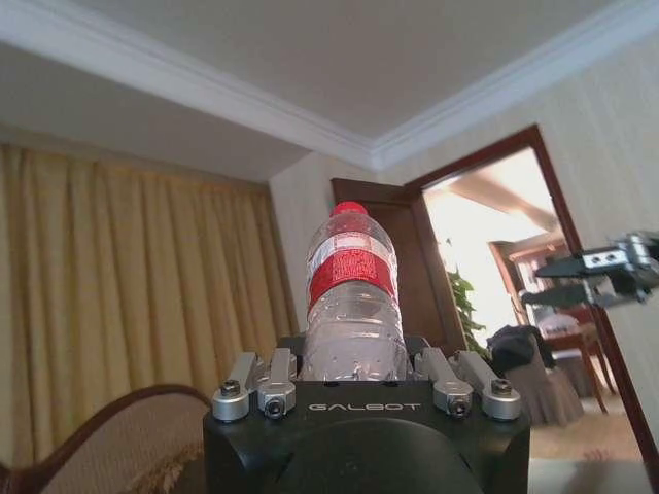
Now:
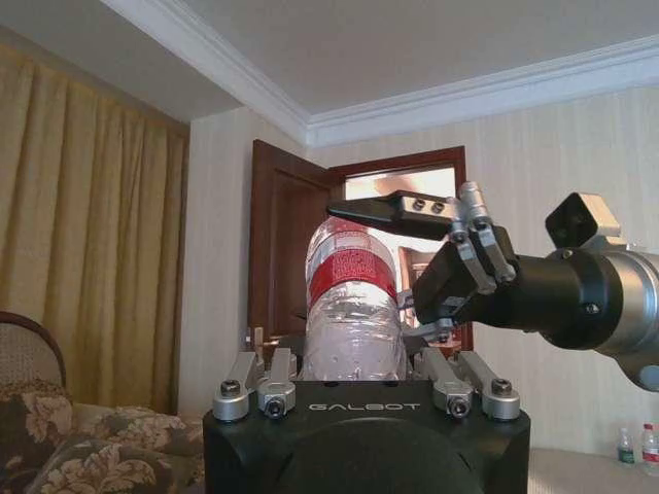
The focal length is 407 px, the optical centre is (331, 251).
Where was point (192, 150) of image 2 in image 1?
[276, 205]
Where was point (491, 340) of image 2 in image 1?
[629, 313]
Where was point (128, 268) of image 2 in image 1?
[247, 324]
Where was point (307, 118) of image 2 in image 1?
[370, 145]
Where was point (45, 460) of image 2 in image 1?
out of view
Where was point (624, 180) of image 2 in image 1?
out of view
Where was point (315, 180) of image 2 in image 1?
[394, 200]
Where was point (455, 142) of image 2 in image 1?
[526, 121]
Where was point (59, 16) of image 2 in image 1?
[153, 128]
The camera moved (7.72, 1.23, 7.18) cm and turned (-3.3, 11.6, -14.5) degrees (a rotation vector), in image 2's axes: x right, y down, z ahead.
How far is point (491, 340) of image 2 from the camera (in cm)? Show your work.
Match in image 1: (629, 313)
Lens distortion: small
Without the rotation = (629, 313) rotated by (3.3, -11.6, 14.5) degrees = (497, 338)
Shift in x = 497 − 491 = 6 px, too small to triangulate
Depth by eye ≈ 224.3 cm
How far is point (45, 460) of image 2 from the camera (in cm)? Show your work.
Match in image 1: out of view, so can't triangulate
Depth by eye ≈ 121.5 cm
